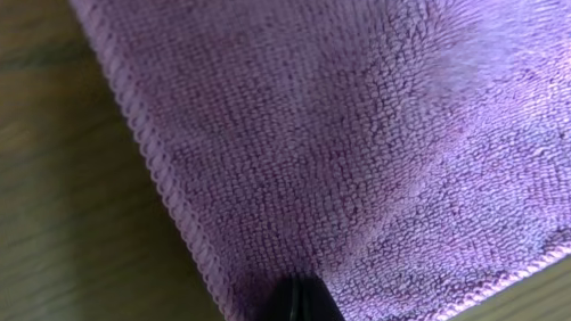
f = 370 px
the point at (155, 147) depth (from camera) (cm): 8.3
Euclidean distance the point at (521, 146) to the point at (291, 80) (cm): 6.4
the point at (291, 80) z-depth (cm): 8.4
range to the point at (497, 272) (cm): 9.8
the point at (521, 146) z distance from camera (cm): 9.5
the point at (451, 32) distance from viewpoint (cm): 8.7
